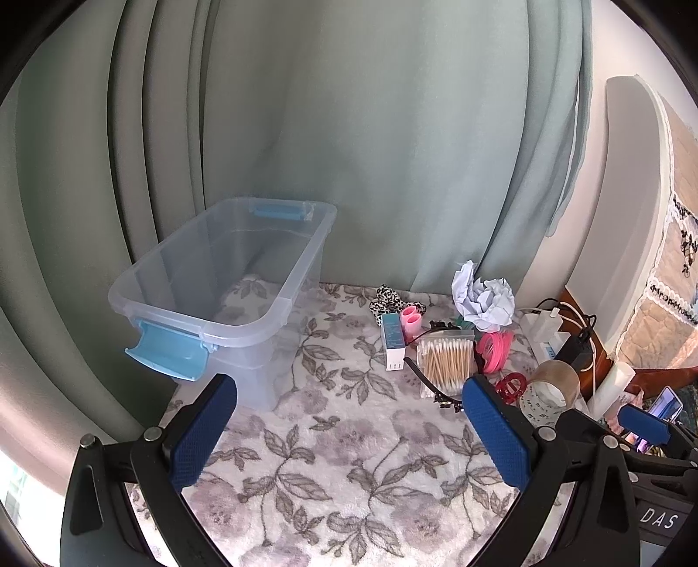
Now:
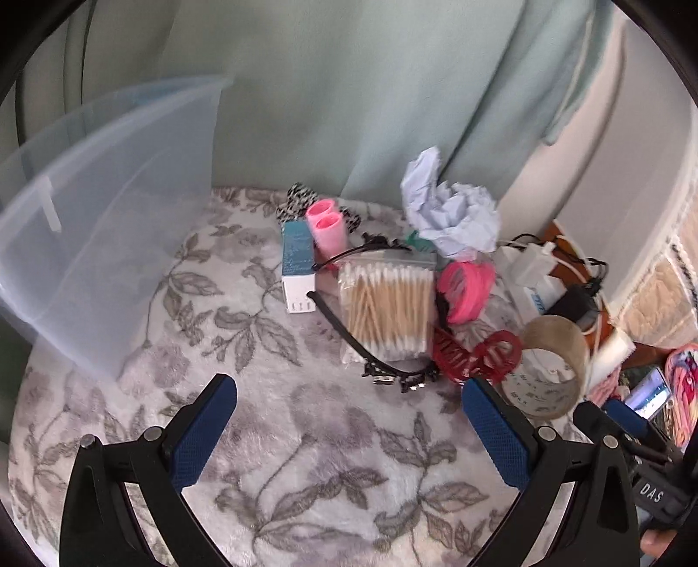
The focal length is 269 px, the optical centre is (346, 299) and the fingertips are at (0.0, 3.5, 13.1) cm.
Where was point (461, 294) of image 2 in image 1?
[491, 353]
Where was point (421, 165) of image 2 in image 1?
[463, 273]
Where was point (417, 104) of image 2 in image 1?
[458, 226]
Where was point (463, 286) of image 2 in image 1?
[492, 348]
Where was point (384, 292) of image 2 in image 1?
[444, 355]
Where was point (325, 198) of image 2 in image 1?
[404, 297]
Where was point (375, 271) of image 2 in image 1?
[438, 343]
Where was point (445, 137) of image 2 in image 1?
[478, 245]
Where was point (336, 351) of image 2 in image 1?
[417, 391]
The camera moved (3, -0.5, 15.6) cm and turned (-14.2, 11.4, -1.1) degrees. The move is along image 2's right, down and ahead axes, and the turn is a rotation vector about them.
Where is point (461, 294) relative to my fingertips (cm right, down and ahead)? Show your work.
Match in image 1: (491, 353)
Lens distortion: too large to triangulate
Estimated depth ≈ 22.8 cm
Right of the camera ≈ 10.4 cm
Down from the camera ≈ -0.5 cm
Offset = (right, down, depth) - fingertips = (10.4, -0.5, 22.8) - (0.0, 3.5, 13.1) = (10.4, -4.0, 9.7) cm
Between the fingers? no
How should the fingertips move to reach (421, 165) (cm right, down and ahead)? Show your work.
Match in image 1: (463, 273)
Lens distortion: too large to triangulate
Estimated depth ≈ 21.5 cm
Right of the camera ≈ 6.8 cm
Down from the camera ≈ -12.2 cm
Offset = (right, down, depth) - fingertips = (6.8, -12.2, 21.5) - (0.0, 3.5, 13.1) = (6.8, -15.7, 8.4) cm
Between the fingers? no
